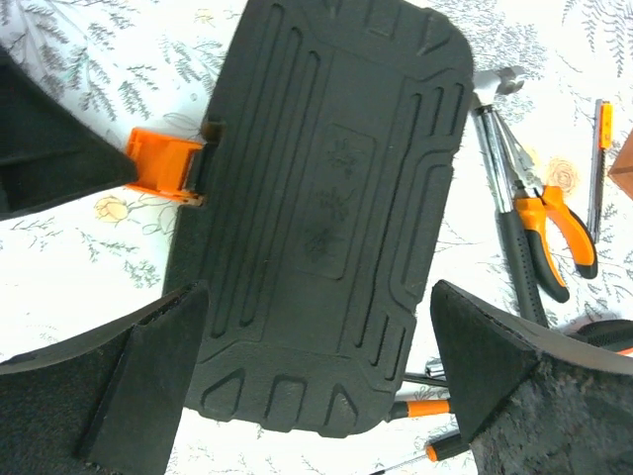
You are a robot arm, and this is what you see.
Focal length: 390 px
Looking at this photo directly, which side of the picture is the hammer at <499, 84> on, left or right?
right
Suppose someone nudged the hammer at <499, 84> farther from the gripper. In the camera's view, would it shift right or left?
right
